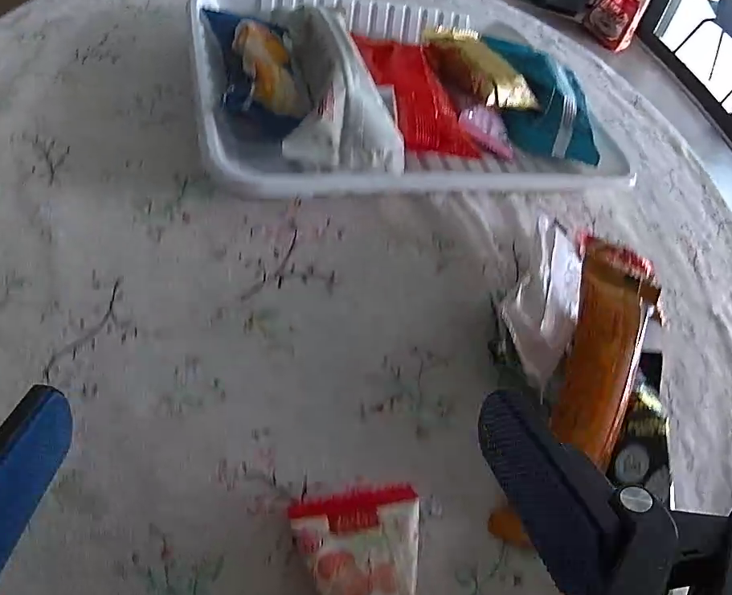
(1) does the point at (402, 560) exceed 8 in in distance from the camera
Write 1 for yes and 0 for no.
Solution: 0
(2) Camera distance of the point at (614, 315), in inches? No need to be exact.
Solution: 8 in
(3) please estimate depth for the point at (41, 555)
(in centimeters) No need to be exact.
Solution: 12 cm
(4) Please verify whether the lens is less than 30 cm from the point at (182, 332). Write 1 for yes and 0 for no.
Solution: 1
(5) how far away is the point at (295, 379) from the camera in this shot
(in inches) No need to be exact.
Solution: 8 in
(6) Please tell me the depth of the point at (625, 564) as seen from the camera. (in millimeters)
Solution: 57 mm
